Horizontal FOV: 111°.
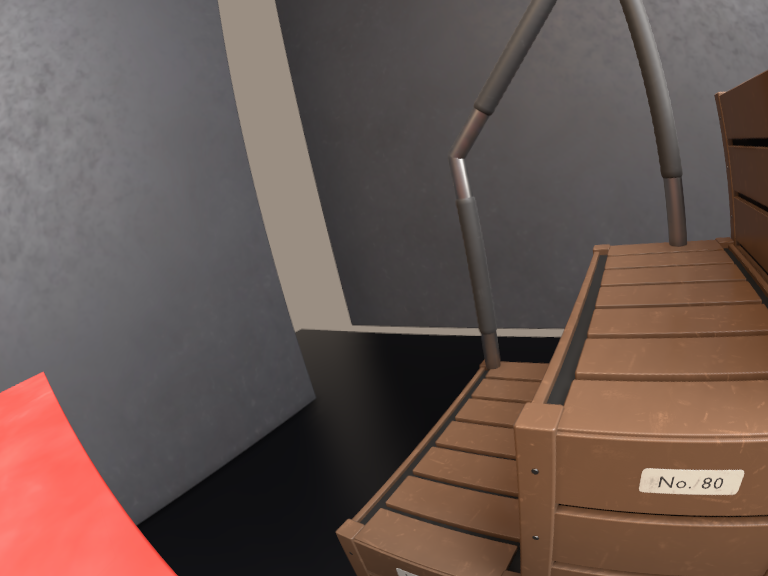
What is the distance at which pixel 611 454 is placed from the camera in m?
0.205

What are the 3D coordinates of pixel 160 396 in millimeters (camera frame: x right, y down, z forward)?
(-718, 349, 1107)

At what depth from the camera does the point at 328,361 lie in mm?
2048

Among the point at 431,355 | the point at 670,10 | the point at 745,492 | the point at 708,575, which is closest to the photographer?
the point at 745,492

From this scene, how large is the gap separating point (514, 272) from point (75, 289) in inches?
68.63

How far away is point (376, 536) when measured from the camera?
0.429 metres

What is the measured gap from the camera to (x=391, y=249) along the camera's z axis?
2155 mm

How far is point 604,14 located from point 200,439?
2220 mm

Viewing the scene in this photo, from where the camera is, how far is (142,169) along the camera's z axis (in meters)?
1.076

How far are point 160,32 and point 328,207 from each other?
140.5cm

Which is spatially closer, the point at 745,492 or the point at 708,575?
the point at 745,492

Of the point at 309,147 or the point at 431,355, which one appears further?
the point at 309,147

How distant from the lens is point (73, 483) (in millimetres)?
94

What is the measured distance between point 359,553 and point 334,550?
512 millimetres

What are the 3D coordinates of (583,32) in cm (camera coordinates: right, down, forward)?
(80.8, -103.4, 123.8)

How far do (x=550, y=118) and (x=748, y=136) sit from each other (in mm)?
1287

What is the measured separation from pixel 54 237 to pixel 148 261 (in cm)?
32.1

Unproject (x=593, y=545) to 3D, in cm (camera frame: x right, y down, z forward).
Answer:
(16.1, 19.8, 23.2)

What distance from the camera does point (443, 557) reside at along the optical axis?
1.231 ft

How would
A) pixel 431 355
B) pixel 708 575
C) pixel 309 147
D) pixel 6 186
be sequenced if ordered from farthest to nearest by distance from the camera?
pixel 309 147 > pixel 431 355 > pixel 6 186 > pixel 708 575

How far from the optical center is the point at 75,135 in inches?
34.65

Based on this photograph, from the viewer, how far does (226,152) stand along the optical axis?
133.6 centimetres
